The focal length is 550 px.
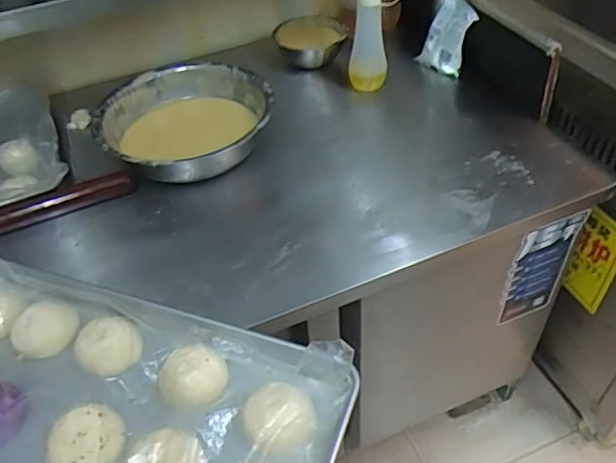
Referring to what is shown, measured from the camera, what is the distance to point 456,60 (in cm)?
115.5

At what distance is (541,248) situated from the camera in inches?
38.43

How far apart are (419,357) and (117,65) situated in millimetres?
1079

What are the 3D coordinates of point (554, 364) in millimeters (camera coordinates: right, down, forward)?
(627, 338, 1402)

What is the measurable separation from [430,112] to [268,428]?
0.76 m

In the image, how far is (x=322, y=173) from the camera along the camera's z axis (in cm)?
99.2

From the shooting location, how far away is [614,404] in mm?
1255

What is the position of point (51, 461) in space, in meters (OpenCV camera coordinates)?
(-0.294, 0.263, 0.628)

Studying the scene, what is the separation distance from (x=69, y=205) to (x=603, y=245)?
102.9 centimetres

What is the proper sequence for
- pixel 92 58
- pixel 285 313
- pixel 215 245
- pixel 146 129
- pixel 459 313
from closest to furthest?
pixel 285 313, pixel 215 245, pixel 459 313, pixel 146 129, pixel 92 58

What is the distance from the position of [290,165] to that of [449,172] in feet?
0.92

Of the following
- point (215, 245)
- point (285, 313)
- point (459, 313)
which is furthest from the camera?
point (459, 313)

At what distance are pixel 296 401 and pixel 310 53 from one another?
815 mm

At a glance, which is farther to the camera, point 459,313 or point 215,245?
point 459,313

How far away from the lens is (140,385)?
68.8 cm

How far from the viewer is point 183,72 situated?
43.89 inches

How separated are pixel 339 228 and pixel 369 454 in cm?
81.2

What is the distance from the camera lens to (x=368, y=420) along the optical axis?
45.88 inches

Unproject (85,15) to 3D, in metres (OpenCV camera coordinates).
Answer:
(-0.392, -0.381, 0.966)

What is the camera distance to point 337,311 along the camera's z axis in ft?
2.72

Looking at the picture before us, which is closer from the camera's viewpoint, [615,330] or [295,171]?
[295,171]

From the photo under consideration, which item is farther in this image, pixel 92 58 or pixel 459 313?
pixel 92 58

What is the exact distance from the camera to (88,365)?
70.0 centimetres
